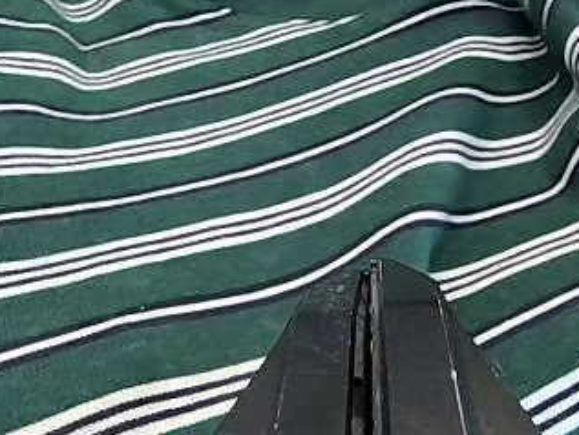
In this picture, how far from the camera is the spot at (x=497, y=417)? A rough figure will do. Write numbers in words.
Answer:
six centimetres
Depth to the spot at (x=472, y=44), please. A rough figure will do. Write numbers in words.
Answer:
twenty centimetres
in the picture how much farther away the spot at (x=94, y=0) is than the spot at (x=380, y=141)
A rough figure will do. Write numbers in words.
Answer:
six centimetres
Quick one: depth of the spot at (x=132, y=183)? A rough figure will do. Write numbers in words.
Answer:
seventeen centimetres
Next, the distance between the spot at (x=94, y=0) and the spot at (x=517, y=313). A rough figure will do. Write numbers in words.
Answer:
twenty centimetres
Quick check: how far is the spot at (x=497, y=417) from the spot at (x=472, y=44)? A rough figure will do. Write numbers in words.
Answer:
seventeen centimetres
